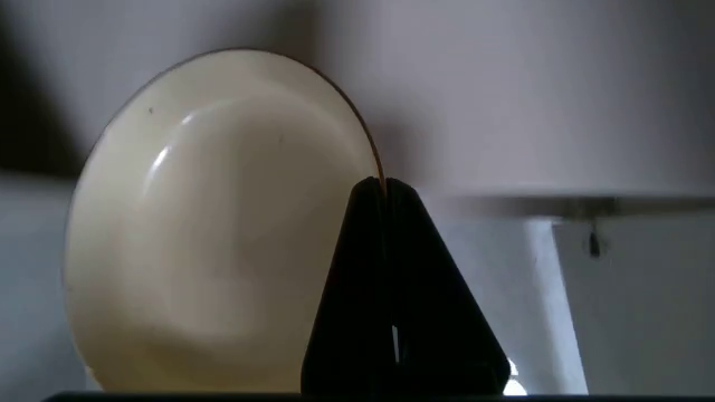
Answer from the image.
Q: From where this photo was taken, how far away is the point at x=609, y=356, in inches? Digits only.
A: 14.4
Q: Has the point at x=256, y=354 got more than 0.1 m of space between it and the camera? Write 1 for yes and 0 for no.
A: 1
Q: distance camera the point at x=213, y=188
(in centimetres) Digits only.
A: 18.5
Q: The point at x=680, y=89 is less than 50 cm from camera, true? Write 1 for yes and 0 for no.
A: 1
